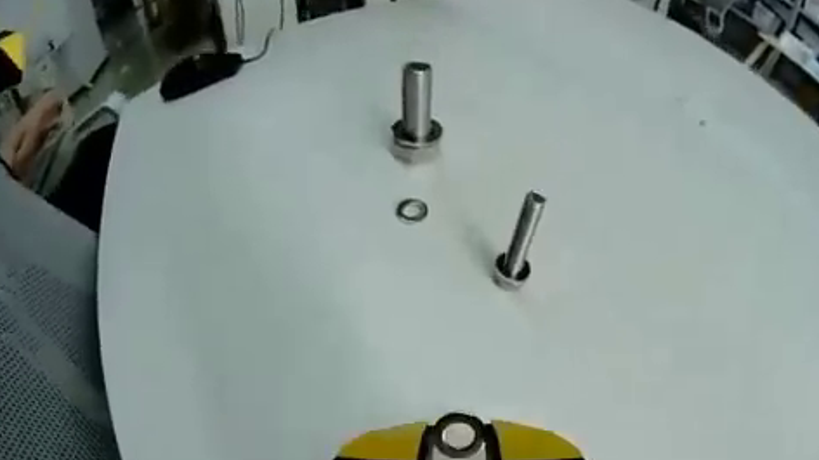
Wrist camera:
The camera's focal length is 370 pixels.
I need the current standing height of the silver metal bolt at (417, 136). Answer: Roughly 2.6 in
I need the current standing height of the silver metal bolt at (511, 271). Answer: Roughly 2.3 in
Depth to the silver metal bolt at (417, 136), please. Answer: Roughly 9.3 in
